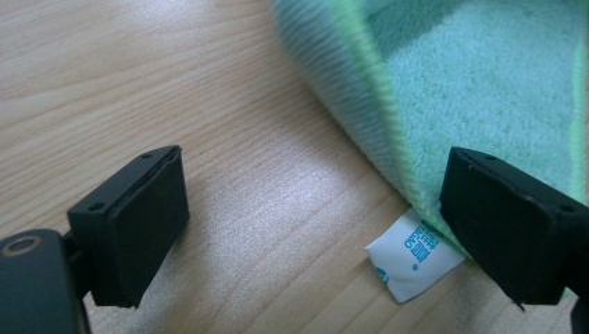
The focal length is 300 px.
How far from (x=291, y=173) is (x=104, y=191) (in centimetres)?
5.7

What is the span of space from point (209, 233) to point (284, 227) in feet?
0.079

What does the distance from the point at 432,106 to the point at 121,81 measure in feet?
0.397

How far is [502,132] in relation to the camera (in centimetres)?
10.4

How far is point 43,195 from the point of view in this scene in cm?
10.1

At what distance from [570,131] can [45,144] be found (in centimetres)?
18.8

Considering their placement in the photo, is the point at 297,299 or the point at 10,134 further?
the point at 10,134

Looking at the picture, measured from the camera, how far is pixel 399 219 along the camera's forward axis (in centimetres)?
9.8

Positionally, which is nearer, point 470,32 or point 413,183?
point 413,183

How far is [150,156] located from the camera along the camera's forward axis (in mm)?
81

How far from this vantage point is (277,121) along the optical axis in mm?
115

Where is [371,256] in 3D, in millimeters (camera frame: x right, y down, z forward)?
(24, 28, 93)

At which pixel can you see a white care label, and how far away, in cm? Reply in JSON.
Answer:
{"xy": [411, 253], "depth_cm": 9.2}

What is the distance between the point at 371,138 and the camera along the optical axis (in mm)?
93

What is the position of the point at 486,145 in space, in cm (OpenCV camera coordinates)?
(6.5, -0.7, 10.2)

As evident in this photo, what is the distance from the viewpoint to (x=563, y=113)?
0.356 feet

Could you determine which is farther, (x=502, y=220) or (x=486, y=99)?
(x=486, y=99)

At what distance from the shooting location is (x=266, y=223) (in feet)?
0.323
